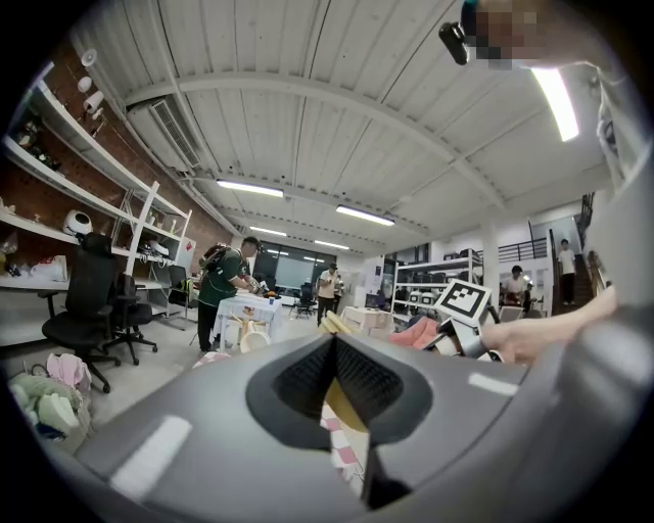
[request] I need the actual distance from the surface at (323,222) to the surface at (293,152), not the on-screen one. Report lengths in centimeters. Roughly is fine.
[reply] The surface at (293,152) lies at a distance from the surface at (323,222) of about 237 centimeters.
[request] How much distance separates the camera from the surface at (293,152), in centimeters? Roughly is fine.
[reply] The surface at (293,152) has a depth from the camera of 194 centimeters.
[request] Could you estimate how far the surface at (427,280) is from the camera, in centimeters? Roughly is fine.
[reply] The surface at (427,280) lies at roughly 289 centimeters from the camera.
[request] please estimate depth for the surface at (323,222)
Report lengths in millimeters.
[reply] The surface at (323,222) sits 4232 millimeters from the camera.
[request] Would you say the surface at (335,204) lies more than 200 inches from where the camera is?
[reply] No
